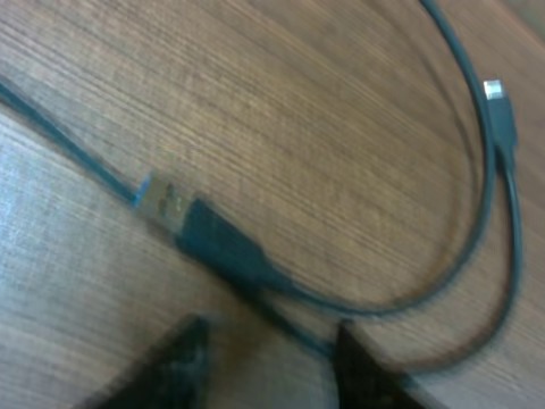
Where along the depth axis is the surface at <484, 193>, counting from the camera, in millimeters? Around 163 millimeters
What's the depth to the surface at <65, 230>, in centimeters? Around 9.6 centimeters
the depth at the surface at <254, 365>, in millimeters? Around 107 millimeters
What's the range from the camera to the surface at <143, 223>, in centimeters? Around 10.4 centimeters
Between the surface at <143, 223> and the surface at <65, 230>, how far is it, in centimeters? Around 2.0 centimeters
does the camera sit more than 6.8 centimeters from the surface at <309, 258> Yes
